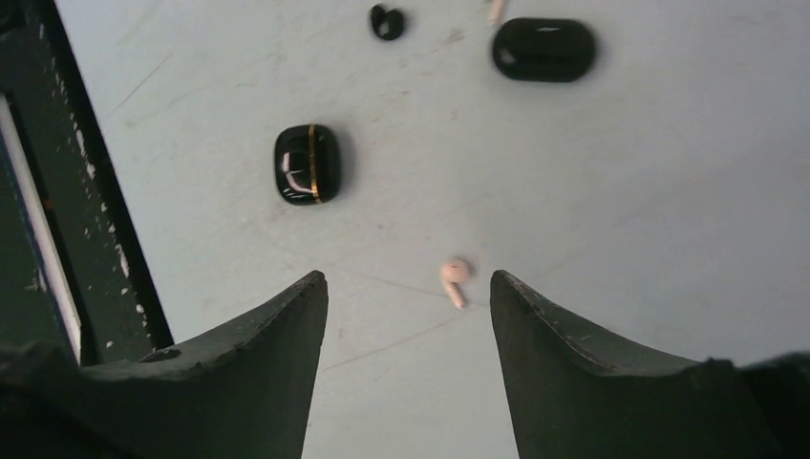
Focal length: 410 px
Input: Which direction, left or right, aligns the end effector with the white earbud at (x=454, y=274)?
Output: right
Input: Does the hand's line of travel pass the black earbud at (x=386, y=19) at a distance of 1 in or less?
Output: yes
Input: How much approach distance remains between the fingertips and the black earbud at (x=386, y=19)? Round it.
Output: 8 in
